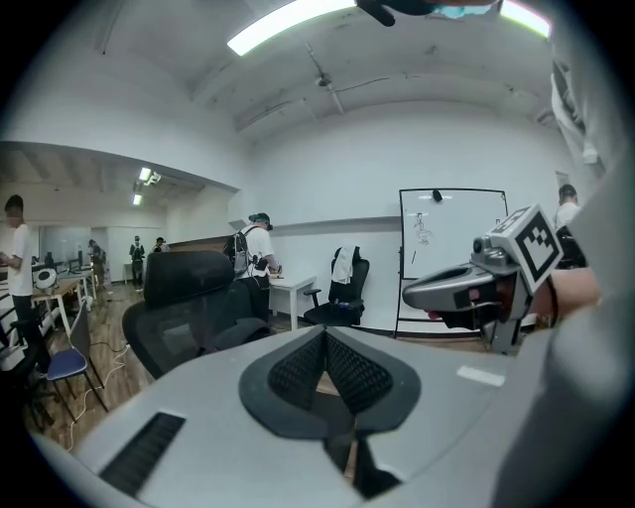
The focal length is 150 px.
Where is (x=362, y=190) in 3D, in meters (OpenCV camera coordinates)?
(0.503, -0.745, 1.661)

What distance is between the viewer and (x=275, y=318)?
229.9 centimetres

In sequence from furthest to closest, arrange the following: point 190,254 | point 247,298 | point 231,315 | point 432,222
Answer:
point 432,222 > point 247,298 > point 231,315 > point 190,254

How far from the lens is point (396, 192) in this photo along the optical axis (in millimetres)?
1517

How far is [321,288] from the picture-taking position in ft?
6.749

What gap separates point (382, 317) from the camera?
1.747m

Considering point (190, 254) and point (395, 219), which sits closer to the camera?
point (190, 254)

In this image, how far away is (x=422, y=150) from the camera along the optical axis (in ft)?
4.440

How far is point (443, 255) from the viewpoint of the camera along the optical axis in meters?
1.249

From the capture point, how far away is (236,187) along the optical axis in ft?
6.980

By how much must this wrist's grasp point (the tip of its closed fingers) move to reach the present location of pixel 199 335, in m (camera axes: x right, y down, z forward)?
(-0.427, 0.238, 0.290)

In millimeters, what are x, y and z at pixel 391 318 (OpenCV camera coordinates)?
(902, 841, 1702)

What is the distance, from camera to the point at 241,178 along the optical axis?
86.12 inches

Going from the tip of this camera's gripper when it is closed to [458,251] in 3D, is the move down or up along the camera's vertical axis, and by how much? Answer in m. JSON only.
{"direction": "up", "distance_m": 0.066}

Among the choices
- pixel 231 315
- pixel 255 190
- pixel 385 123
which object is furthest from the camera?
pixel 255 190

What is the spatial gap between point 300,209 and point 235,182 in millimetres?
1229

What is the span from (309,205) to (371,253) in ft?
3.328

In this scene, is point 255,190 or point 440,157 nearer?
point 440,157

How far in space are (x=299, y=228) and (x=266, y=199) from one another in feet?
2.396

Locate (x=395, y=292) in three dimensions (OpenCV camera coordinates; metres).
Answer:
(0.908, 0.477, 1.665)

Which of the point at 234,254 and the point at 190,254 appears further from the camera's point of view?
the point at 234,254

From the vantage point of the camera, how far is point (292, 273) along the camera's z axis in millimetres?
2225

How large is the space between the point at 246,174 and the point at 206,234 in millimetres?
1871

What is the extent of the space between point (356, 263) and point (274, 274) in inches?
45.82

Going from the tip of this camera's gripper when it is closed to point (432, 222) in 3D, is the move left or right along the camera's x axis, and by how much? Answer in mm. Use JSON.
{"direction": "right", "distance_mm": 1105}

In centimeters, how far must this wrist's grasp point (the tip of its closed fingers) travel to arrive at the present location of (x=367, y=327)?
206.1

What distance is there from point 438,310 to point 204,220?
14.036 ft
